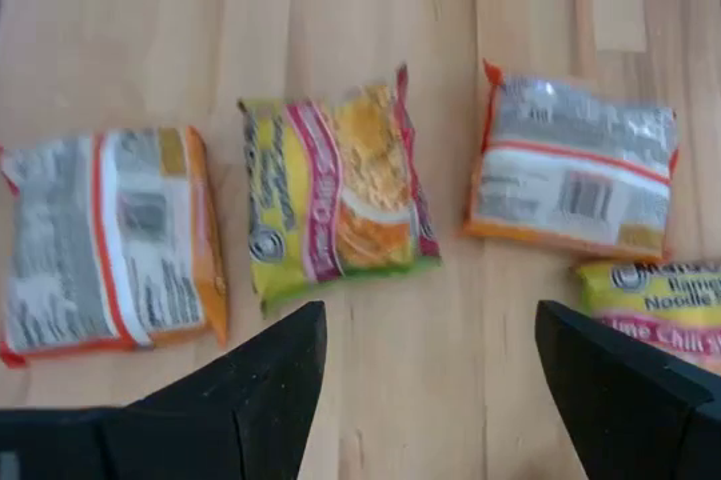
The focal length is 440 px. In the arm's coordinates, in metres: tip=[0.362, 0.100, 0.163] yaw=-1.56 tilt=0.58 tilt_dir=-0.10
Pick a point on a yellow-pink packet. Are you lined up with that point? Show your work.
Yellow-pink packet: at (339, 187)
Going straight down, the gripper lands at: (395, 329)
Error right in the image ≈ -0.034 m
Error up in the image ≈ 0.077 m
Image right, in the arm's axes = (cos(yaw), sin(yaw)) = (cos(-1.56), sin(-1.56)) = (0.011, -1.000)
Image up, in the arm's axes = (-sin(yaw), cos(yaw)) = (1.000, 0.011)
Move = error right · image right + error up · image up = -0.034 · (0.011, -1.000) + 0.077 · (1.000, 0.011) = (0.077, 0.035) m
Target = tip + move = (0.362, 0.100) + (0.077, 0.035) = (0.439, 0.135) m
Length of the move = √(0.077² + 0.035²) = 0.085 m
Lined up (within 0.02 m)? 0.085 ≥ 0.02, so no
